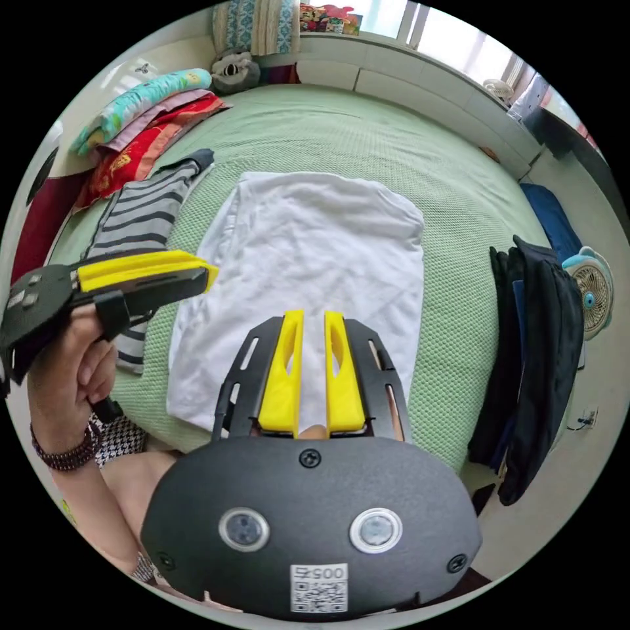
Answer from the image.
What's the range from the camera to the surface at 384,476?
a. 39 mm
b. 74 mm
a.
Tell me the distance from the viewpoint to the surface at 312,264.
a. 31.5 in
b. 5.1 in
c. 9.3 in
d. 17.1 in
c.
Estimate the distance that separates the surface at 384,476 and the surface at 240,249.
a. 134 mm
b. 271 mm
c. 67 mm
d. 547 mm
b.
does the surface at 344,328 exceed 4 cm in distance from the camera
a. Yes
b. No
a.
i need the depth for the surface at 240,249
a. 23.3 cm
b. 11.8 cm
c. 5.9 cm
a.
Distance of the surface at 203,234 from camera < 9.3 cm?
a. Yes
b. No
b.
